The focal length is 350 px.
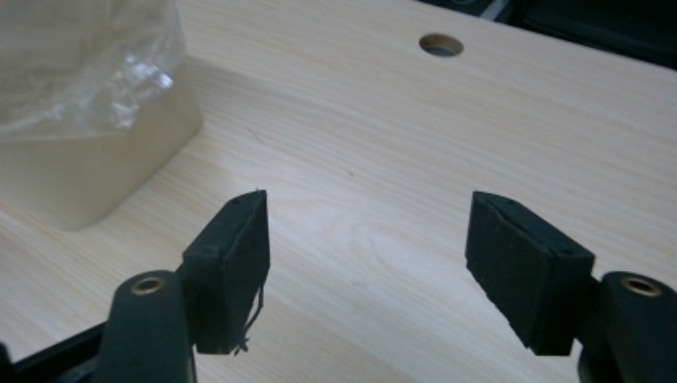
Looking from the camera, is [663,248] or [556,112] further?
[556,112]

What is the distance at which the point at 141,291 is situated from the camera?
0.209 ft

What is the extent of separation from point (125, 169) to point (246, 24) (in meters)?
0.244

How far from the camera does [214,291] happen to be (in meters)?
0.068

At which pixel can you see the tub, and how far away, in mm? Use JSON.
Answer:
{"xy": [88, 168], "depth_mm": 212}

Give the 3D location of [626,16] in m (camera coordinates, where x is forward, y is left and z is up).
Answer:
(0.856, -0.716, 0.433)

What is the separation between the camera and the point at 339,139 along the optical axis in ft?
0.959

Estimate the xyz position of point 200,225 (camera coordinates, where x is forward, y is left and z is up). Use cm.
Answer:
(23.9, 9.5, -2.4)

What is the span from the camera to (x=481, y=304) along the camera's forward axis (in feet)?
0.694

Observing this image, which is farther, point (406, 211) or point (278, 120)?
point (278, 120)

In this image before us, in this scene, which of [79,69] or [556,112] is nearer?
[79,69]

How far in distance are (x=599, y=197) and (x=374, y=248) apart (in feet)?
0.597

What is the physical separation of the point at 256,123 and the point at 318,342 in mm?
188

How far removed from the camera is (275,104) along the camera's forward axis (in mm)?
317

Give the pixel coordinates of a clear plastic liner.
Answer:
(79, 64)

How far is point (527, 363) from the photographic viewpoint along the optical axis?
19.3 centimetres

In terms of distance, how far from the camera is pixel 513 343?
19.8 centimetres

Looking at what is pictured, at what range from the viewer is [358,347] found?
7.68 inches

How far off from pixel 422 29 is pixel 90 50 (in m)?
0.338
